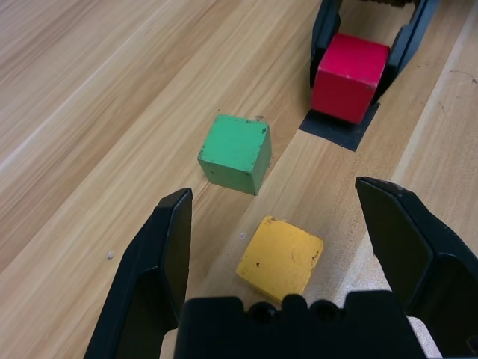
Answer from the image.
Give your best guess for how wide the yellow block @ (281, 257) is.
a: 10 centimeters b: 2 centimeters c: 6 centimeters d: 4 centimeters
Answer: d
How far away does the yellow block @ (281, 257) sit from the point where this was shot?
a: 36 centimeters b: 17 centimeters c: 8 centimeters
Answer: b
